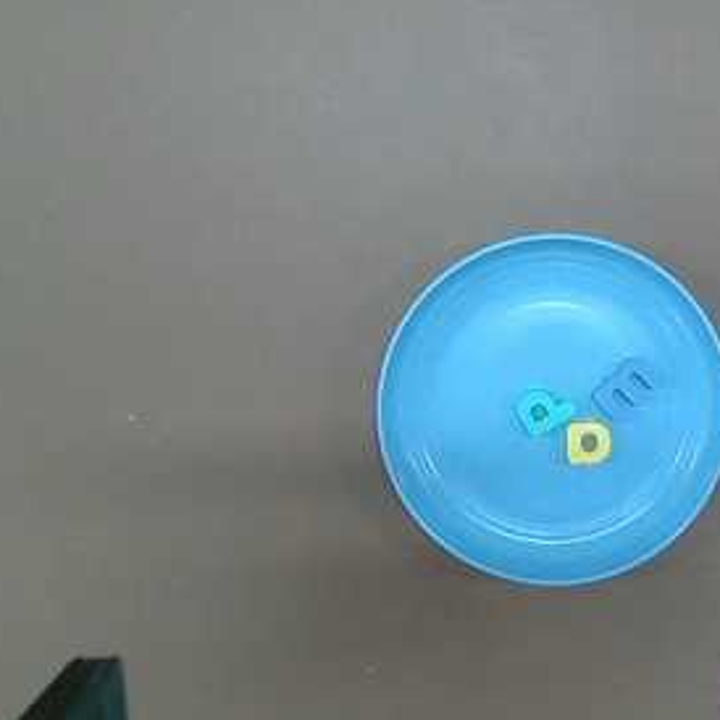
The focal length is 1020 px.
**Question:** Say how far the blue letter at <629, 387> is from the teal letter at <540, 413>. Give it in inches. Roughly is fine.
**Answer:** About 2 inches apart.

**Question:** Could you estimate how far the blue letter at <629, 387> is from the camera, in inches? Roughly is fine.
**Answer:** Estimated at 23 inches.

